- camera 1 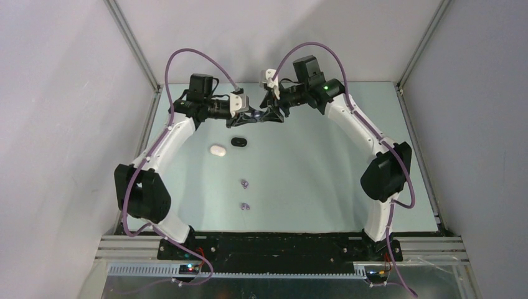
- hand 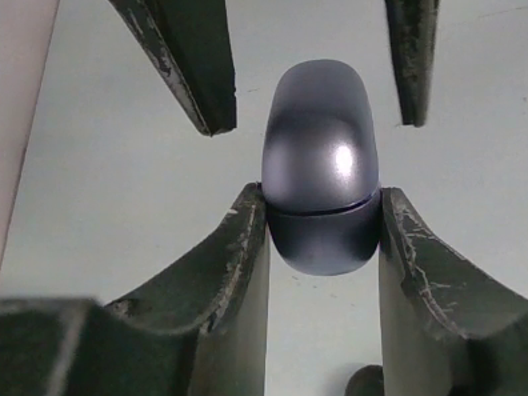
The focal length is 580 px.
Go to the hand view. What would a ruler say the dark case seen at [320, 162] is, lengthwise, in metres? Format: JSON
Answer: {"estimate_m": 0.054}
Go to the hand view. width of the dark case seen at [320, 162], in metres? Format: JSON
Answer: {"estimate_m": 0.026}
